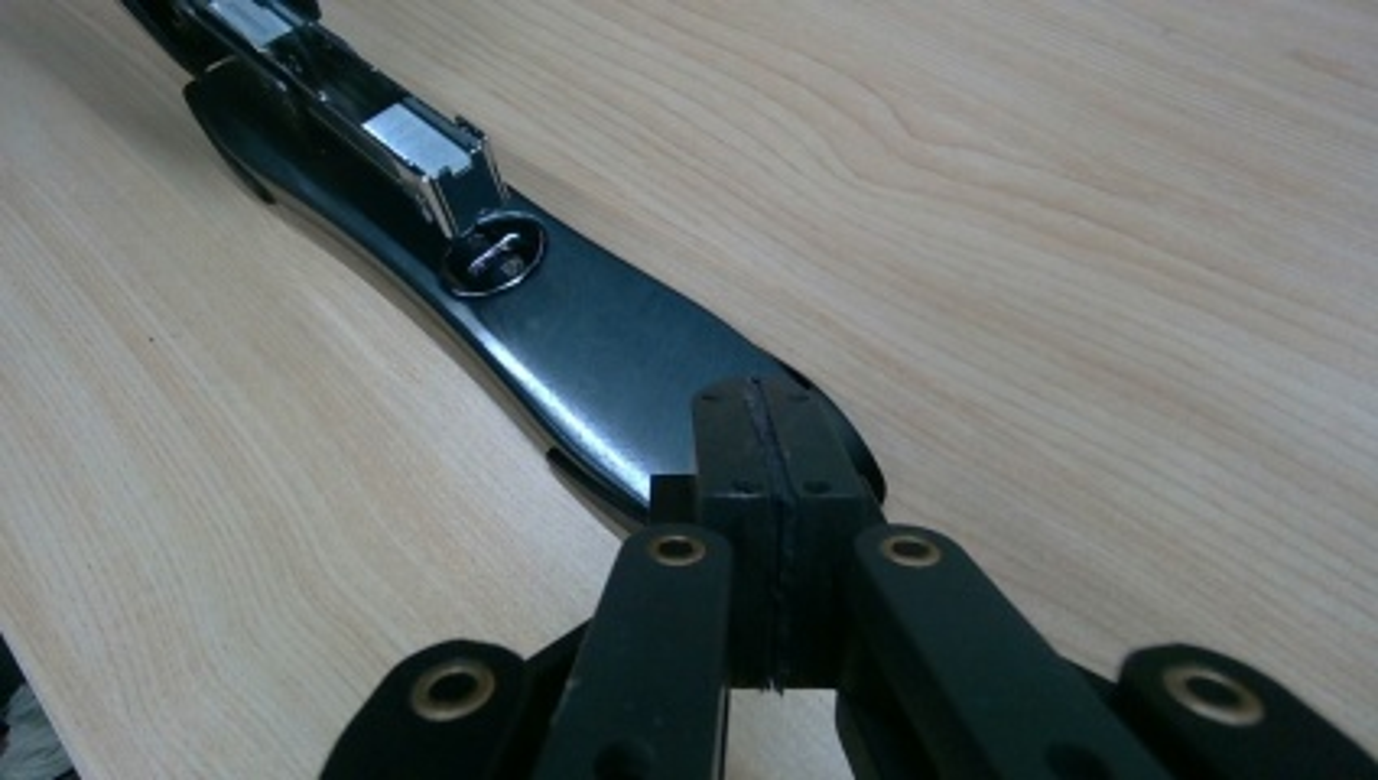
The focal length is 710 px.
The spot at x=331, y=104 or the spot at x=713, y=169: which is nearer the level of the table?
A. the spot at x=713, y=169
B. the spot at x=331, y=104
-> A.
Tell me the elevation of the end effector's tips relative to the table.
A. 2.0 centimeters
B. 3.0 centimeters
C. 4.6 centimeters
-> C.
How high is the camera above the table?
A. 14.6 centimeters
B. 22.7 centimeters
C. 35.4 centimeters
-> A.
